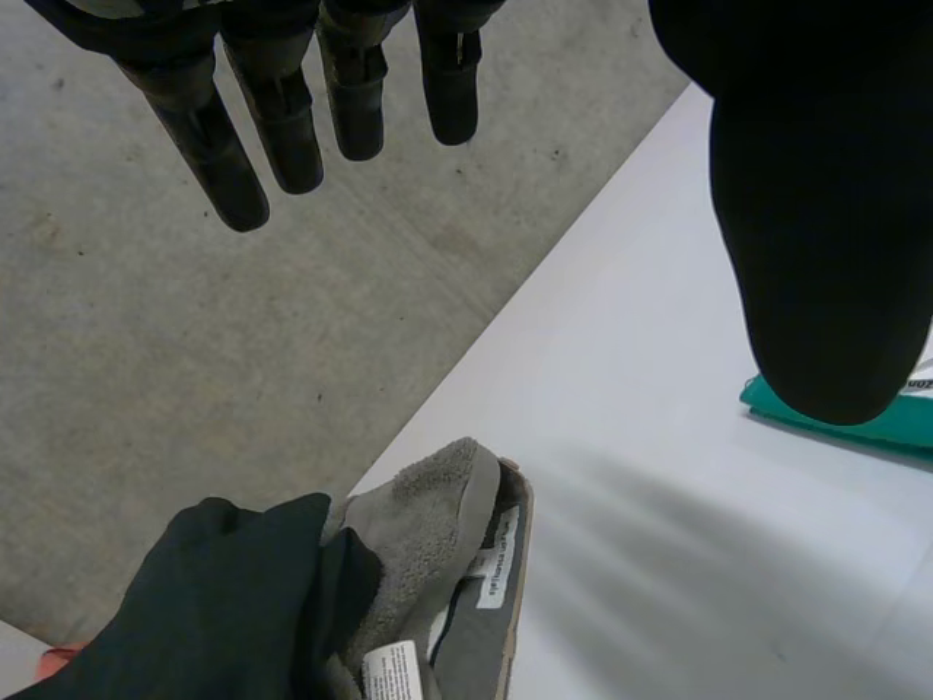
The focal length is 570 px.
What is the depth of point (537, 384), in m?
0.487
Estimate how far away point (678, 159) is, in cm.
60.5
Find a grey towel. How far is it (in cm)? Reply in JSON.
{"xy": [423, 521], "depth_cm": 33.5}
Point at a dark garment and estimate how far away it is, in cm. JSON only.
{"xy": [238, 608], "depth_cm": 24.1}
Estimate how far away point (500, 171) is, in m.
0.705
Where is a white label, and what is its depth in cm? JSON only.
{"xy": [389, 667], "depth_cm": 27.8}
